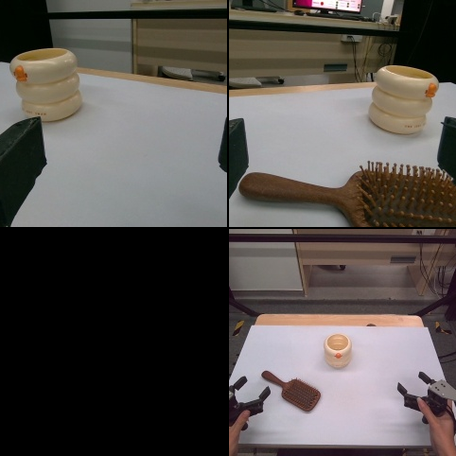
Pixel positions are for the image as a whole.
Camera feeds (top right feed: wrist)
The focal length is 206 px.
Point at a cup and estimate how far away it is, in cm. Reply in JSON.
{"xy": [403, 99], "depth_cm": 32.7}
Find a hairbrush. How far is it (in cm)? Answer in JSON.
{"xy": [366, 196], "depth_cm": 19.3}
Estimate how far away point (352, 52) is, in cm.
166.0
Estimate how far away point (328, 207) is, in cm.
20.9
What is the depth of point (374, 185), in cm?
20.1
